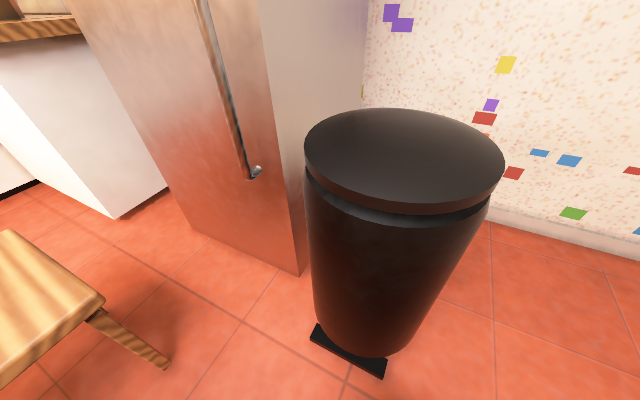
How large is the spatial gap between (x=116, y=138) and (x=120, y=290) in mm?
771

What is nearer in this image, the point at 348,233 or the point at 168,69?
the point at 348,233

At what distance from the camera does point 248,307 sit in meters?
1.01

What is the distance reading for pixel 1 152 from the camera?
5.004ft

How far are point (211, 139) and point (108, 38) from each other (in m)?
0.41

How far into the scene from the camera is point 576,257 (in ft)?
3.79

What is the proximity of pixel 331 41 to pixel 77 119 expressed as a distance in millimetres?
1208

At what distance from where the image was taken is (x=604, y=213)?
109.6cm

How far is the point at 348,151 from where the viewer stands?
1.462 feet

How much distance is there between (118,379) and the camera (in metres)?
0.83

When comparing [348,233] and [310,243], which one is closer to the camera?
[348,233]

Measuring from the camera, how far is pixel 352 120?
0.54 meters

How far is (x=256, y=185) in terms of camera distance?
0.83m

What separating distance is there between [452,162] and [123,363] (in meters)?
1.24

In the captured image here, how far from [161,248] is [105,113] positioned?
0.73 meters

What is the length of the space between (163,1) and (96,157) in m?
1.03

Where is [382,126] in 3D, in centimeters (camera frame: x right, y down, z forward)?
(13.4, -15.8, 51.3)

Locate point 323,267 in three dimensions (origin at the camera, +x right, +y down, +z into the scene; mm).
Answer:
(9, 168, 596)

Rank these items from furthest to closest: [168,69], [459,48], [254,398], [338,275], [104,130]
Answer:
1. [104,130]
2. [459,48]
3. [254,398]
4. [168,69]
5. [338,275]

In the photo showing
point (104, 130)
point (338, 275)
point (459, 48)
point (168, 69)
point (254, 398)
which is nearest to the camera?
point (338, 275)

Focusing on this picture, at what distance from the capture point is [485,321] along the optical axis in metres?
0.95

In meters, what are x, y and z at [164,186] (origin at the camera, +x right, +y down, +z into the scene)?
(-1.018, -0.088, 1.565)
